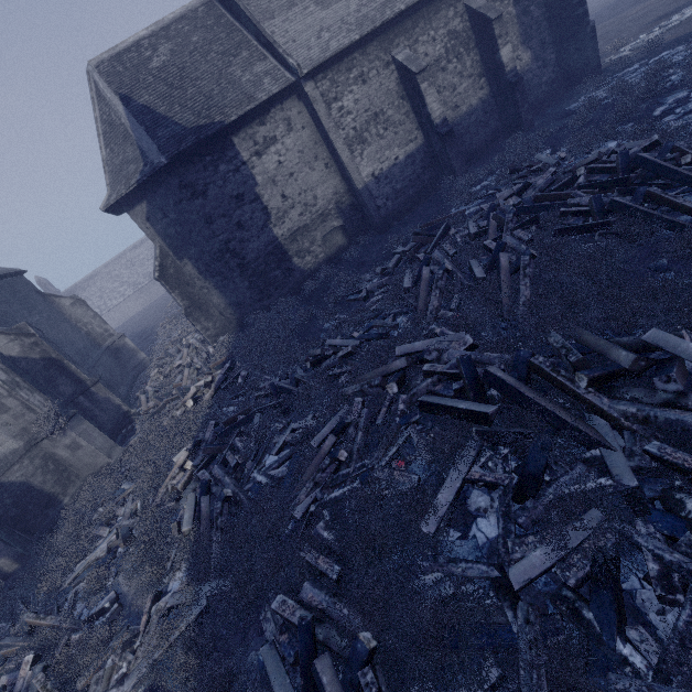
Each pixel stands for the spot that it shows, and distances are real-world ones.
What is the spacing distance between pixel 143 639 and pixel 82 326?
1858cm

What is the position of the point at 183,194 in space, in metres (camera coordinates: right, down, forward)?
(-6.39, -5.96, 13.81)

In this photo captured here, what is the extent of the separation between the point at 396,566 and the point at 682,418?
362cm

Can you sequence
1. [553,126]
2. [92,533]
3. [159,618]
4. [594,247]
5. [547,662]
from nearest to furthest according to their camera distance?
[547,662], [159,618], [594,247], [92,533], [553,126]

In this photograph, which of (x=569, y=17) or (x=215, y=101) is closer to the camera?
(x=215, y=101)

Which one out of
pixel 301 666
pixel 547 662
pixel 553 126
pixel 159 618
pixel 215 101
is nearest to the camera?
pixel 547 662

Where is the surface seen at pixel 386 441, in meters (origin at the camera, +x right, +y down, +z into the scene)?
(0.69, 1.64, 6.09)

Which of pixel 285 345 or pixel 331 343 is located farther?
pixel 285 345

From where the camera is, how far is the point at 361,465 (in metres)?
6.02

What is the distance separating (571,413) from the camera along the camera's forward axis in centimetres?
457

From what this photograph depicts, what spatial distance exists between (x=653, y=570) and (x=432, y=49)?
19.2 m

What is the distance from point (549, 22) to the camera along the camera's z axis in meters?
17.1

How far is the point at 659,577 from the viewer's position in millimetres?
3131

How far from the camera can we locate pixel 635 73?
1468 centimetres

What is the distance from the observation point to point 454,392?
19.4ft

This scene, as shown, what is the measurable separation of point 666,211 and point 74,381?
18.2 metres

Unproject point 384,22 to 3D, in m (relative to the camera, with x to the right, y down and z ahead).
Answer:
(1.50, -12.75, 13.83)

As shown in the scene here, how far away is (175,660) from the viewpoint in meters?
5.00

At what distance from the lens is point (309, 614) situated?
414 centimetres

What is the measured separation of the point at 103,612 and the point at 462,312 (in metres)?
9.13

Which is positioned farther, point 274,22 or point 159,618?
point 274,22

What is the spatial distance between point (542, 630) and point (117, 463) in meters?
12.7

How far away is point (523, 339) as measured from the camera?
21.4 feet
